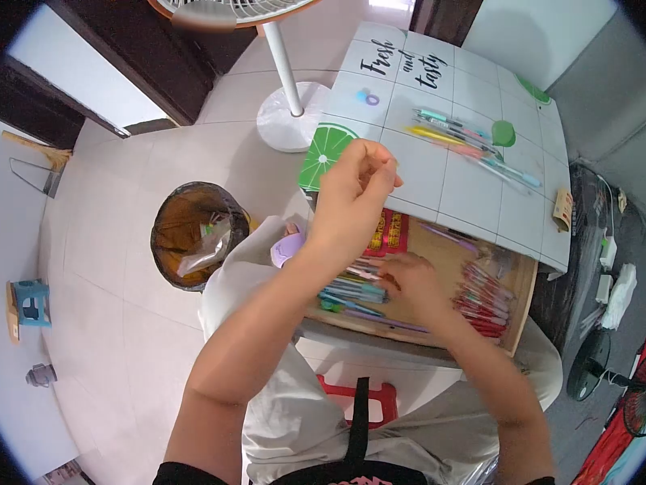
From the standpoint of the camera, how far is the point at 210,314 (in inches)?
11.21

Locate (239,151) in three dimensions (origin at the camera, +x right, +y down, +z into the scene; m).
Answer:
(-0.310, -0.335, 0.838)

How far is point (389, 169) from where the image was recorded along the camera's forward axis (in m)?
0.22

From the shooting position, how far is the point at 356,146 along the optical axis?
0.706 ft

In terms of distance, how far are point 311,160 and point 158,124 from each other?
1000 millimetres

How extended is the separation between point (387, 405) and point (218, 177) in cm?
95.0

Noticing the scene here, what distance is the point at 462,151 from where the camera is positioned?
30.1 cm

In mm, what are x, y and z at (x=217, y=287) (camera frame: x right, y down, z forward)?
(-136, 56, 296)

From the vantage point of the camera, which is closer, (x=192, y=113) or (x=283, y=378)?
(x=283, y=378)

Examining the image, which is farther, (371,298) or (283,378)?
(371,298)

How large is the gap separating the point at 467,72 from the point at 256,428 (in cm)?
71.0

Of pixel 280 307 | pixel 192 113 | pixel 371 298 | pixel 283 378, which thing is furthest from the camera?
pixel 192 113

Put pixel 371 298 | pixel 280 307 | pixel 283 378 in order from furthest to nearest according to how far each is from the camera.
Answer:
pixel 371 298 > pixel 283 378 > pixel 280 307

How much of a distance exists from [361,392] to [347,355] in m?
0.24

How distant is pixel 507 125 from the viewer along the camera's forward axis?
1.004 feet

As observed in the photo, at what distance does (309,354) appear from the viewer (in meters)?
0.91

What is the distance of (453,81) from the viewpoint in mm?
325

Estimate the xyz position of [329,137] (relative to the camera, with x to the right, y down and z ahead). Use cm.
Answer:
(0.9, -14.8, 32.7)

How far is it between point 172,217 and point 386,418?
0.78 meters

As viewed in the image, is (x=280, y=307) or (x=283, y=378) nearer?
(x=280, y=307)

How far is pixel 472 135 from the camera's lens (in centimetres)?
29.5

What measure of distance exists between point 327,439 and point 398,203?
0.40 m

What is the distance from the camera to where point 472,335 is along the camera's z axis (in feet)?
0.90
